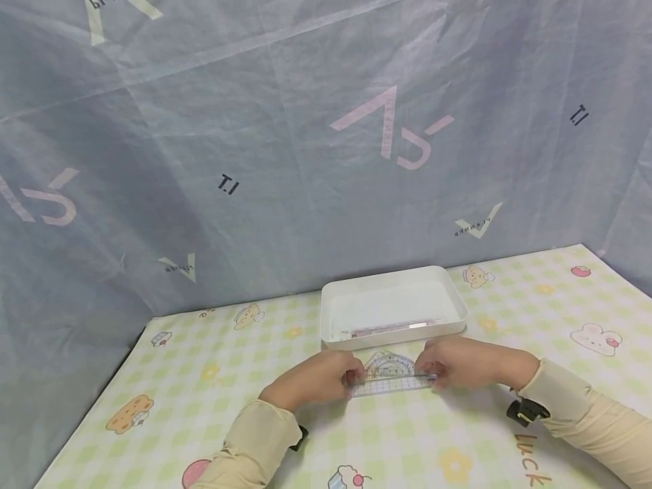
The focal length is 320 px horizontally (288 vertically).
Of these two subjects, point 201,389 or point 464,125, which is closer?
point 464,125

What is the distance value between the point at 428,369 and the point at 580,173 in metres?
0.51

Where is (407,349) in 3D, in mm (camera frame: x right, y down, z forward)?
(141, 202, 543)

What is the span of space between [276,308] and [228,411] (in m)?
0.25

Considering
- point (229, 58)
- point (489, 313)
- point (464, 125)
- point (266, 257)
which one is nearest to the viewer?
point (229, 58)

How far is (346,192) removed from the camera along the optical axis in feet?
1.85

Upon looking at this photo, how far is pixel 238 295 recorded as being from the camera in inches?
29.99

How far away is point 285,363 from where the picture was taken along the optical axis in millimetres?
589

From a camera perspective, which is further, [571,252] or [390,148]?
[571,252]

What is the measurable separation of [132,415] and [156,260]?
12.37 inches

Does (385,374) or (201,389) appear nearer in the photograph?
(385,374)

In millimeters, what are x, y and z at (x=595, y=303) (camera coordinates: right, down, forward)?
(496, 121, 537)

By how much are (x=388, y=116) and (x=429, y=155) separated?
101 millimetres

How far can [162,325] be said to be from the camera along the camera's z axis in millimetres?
779

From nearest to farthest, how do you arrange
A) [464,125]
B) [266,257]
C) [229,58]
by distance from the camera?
[229,58] < [464,125] < [266,257]

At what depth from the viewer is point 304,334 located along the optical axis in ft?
2.10

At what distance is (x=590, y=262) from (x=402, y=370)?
19.64 inches

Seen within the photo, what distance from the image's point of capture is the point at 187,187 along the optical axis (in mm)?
569

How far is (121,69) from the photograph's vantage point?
46.9 cm

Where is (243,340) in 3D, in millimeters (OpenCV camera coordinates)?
(-163, 214, 674)

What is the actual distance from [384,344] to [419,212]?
0.912 feet

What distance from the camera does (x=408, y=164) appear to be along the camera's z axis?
53.1 cm

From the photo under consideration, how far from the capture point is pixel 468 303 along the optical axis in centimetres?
60.7
